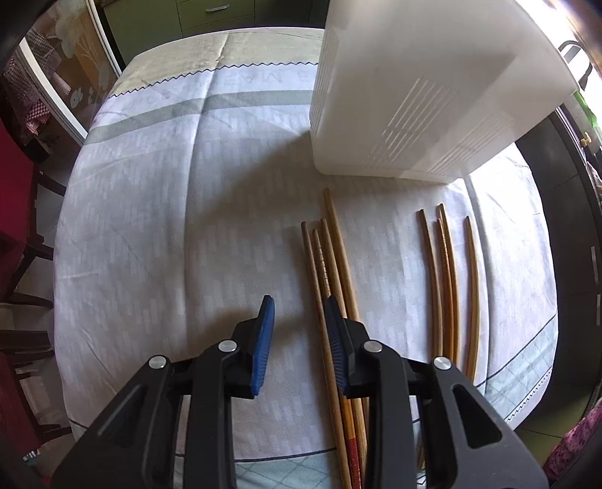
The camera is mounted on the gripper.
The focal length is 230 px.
distance from camera to pixel (288, 298)?
Answer: 136 mm.
distance from camera to pixel (459, 362)?
Answer: 134 mm.
distance from camera to pixel (236, 80)?
Answer: 176 mm.
